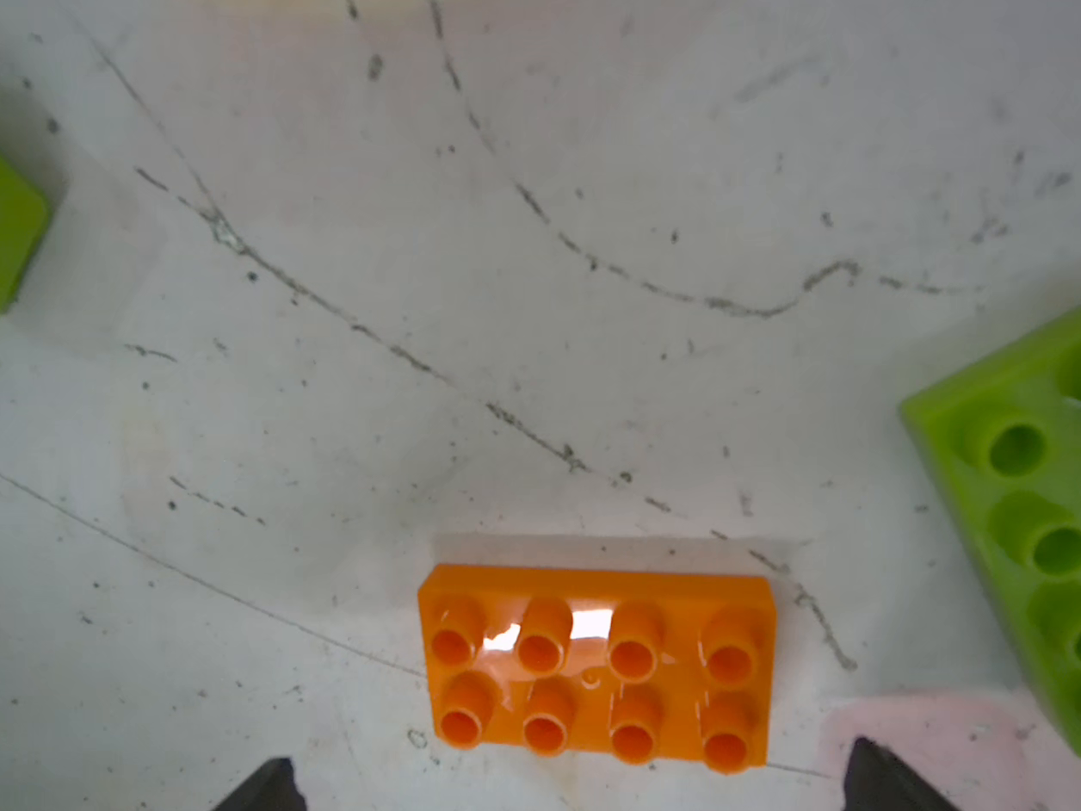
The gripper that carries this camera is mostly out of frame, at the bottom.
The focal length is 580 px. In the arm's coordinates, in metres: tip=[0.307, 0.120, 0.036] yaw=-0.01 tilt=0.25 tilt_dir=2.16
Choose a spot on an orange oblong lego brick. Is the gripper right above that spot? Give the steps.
Orange oblong lego brick: at (626, 664)
Spot straight below the gripper: (585, 725)
Offset right in the picture ≈ 0.008 m
Offset up in the picture ≈ 0.015 m
Picture right, in the arm's axes = (cos(yaw), sin(yaw)) = (cos(-0.01), sin(-0.01)) = (1.000, -0.010)
Picture up, in the arm's axes = (-sin(yaw), cos(yaw)) = (0.010, 1.000)
Move = offset right × picture right + offset up × picture up = 0.008 × (1.000, -0.010) + 0.015 × (0.010, 1.000) = (0.008, 0.015) m
New position = tip + move = (0.307, 0.120) + (0.008, 0.015) = (0.315, 0.135) m
Length of the move = √(0.008² + 0.015²) = 0.017 m
Lined up (within 0.02 m)? 0.017 < 0.02, so yes
